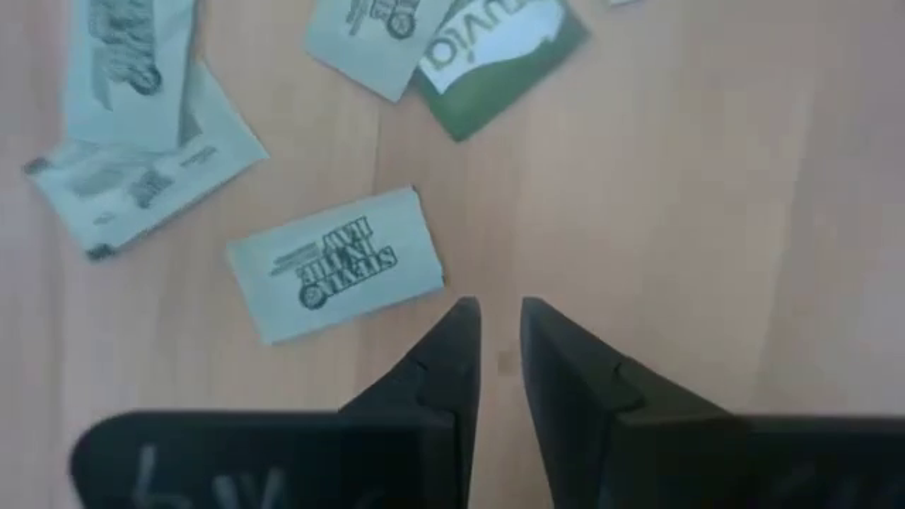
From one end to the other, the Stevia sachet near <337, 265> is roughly six centimetres.
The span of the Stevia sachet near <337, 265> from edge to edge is three centimetres.
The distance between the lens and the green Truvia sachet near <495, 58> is fourteen centimetres.
